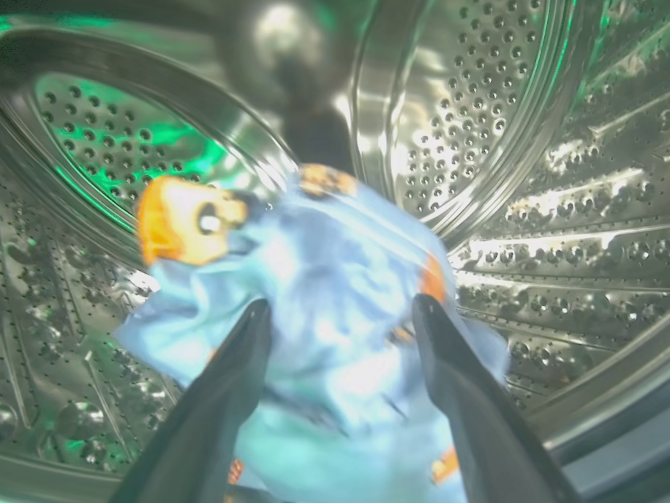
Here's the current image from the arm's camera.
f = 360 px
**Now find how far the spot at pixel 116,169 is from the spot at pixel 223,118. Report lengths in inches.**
Approximately 4.7 inches

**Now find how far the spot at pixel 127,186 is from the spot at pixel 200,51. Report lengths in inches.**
Approximately 5.9 inches

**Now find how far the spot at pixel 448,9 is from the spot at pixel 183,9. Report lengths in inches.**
Approximately 8.3 inches

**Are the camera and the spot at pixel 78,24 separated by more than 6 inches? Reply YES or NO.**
YES

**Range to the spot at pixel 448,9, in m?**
Approximately 0.301 meters

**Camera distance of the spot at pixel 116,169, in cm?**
Approximately 35.2 centimeters

